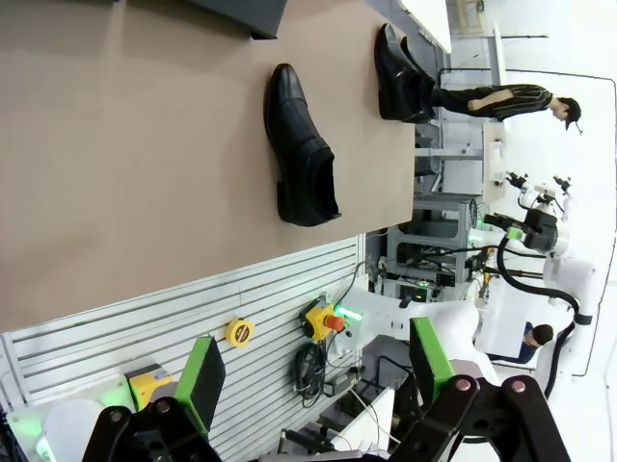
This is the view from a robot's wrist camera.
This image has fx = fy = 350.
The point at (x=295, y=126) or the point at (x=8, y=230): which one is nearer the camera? The point at (x=8, y=230).
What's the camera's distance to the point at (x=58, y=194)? 31.4 cm.
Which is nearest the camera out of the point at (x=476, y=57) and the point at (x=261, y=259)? The point at (x=261, y=259).
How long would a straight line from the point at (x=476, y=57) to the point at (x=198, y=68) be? 428.7 cm.
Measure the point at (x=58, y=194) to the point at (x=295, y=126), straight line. 35.8 cm.
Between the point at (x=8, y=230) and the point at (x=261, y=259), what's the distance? 39.6 cm.
